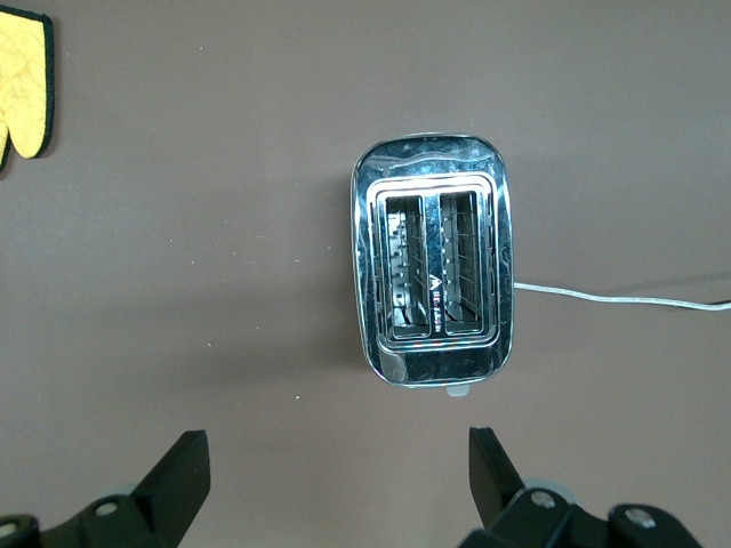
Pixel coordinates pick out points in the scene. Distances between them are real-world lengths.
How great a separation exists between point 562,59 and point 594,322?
358 mm

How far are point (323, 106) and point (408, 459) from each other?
510 mm

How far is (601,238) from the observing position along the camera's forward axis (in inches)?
23.72

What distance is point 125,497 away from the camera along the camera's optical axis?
10.8 cm

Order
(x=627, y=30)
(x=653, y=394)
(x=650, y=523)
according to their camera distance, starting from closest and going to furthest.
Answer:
1. (x=650, y=523)
2. (x=627, y=30)
3. (x=653, y=394)

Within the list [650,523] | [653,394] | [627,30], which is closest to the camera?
[650,523]

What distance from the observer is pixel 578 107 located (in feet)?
1.915

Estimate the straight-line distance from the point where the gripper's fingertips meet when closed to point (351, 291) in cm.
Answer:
45.3

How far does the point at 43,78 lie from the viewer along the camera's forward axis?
57.7 centimetres

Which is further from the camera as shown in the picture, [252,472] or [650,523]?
[252,472]

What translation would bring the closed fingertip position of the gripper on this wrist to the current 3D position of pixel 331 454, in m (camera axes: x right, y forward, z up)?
(-0.042, 0.479, -0.202)

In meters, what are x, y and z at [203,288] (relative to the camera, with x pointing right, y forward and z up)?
(-0.228, 0.613, -0.017)

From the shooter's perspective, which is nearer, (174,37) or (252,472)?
(174,37)

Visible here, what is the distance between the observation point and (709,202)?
596 millimetres

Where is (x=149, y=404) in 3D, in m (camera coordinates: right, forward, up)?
(-0.315, 0.632, -0.186)

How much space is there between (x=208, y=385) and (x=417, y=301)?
0.327 meters

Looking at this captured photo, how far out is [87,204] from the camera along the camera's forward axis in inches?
23.66

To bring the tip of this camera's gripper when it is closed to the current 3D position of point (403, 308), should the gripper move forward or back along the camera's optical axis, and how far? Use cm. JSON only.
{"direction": "forward", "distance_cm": 38.2}

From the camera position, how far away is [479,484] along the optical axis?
14.1 centimetres

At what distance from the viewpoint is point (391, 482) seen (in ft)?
2.121

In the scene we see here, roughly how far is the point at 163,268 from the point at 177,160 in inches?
5.89

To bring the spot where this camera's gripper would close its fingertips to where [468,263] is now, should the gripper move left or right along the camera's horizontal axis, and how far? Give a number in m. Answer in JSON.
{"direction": "right", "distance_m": 0.121}

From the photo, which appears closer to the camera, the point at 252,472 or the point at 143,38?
the point at 143,38

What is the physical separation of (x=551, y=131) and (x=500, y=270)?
267 mm

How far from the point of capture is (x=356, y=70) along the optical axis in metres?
0.582

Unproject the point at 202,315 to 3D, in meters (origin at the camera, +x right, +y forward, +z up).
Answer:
(-0.232, 0.618, -0.056)

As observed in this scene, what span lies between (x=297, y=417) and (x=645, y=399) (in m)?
0.501
